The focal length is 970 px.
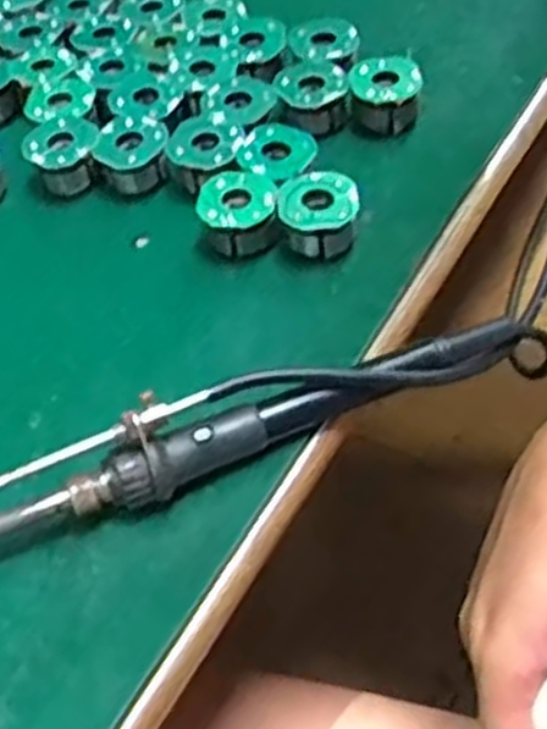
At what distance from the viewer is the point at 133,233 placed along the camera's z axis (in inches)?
15.80

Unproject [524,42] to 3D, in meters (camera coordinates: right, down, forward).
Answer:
(0.119, -0.153, 0.458)

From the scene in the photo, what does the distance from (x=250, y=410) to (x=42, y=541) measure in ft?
0.259

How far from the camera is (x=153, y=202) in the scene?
0.411m

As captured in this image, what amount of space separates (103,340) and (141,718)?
13.9cm

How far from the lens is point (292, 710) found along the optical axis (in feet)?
1.523

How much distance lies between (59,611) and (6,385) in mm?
98

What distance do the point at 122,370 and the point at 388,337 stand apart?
9.7 cm

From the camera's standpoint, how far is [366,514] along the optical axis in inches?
45.87

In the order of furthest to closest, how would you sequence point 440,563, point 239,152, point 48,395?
point 440,563, point 239,152, point 48,395

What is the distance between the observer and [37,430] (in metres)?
0.339

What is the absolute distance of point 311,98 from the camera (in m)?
0.415

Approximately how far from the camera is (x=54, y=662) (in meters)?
0.284

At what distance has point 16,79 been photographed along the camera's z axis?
0.441 meters

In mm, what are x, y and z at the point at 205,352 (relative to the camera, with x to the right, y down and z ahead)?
(-25, -5, 354)

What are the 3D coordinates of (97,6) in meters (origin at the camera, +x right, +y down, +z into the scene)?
(-0.089, -0.180, 0.477)

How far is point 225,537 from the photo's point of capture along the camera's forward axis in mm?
309

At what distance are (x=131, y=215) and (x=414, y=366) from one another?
0.490 feet

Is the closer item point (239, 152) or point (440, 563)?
point (239, 152)

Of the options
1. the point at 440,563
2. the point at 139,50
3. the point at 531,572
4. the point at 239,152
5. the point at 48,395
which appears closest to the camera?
the point at 531,572

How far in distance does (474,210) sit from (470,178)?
0.015 metres

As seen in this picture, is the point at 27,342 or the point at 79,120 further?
the point at 79,120

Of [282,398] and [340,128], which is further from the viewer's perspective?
[340,128]
